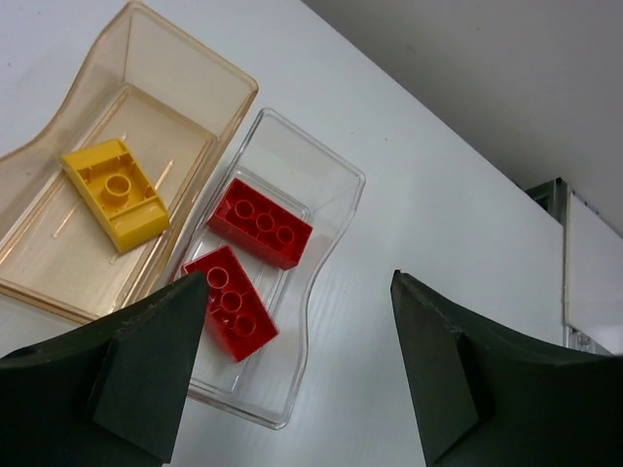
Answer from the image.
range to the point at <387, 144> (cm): 36.9
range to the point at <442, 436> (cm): 9.3
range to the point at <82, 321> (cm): 20.3
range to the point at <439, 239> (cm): 36.6
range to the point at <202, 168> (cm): 26.3
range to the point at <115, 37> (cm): 20.5
